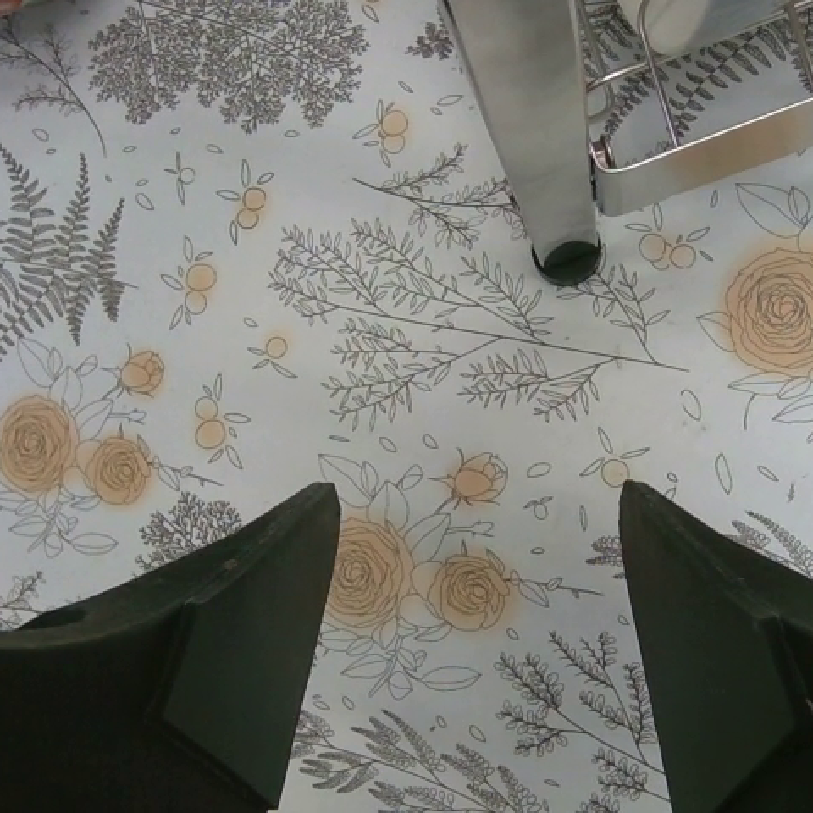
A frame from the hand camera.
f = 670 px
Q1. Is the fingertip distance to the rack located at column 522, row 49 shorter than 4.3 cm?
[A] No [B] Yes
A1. A

